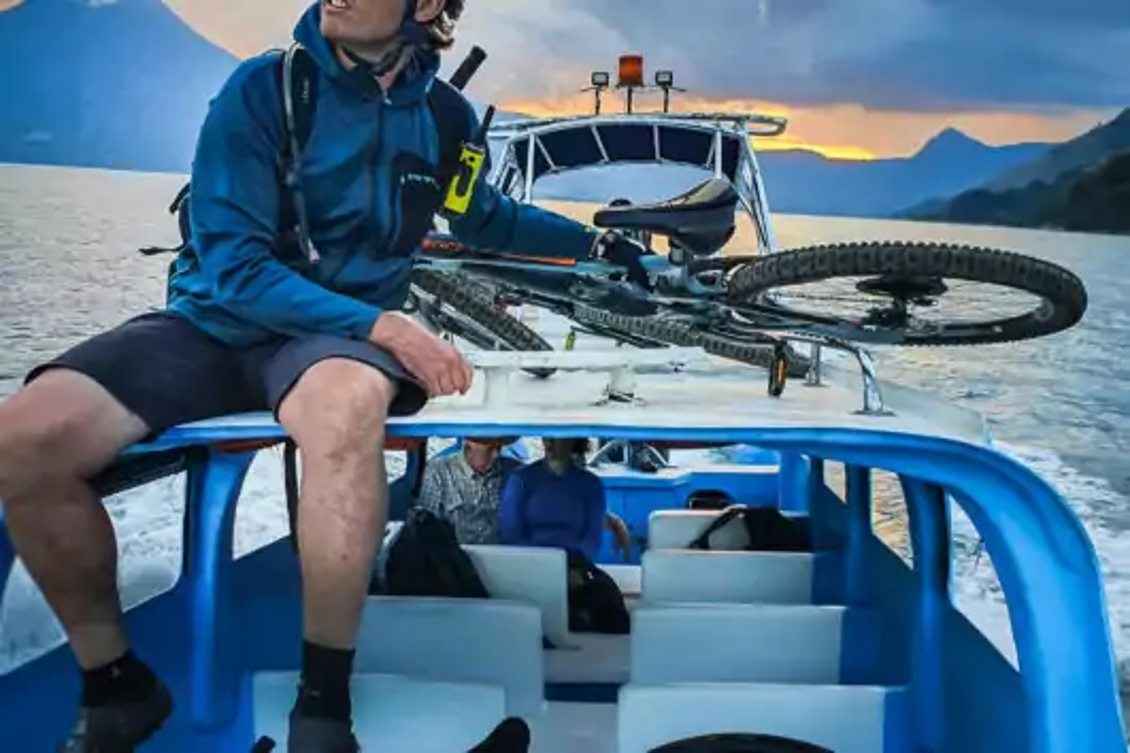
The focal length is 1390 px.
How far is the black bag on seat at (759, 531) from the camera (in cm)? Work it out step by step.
Endpoints: (689, 542), (810, 546)
Actual span ≈ 28.6 cm
Span in pixels = √((810 − 689)² + (546 − 542)²) = 121 px
Distance = focal length × actual span ÷ span in pixels = 1390 × 28.6 ÷ 121 = 328.5 cm
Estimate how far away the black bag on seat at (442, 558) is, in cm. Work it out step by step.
Endpoints: (384, 590), (486, 590)
Actual span ≈ 19.2 cm
Span in pixels = 486 − 384 = 102 px
Distance = focal length × actual span ÷ span in pixels = 1390 × 19.2 ÷ 102 = 261.6 cm
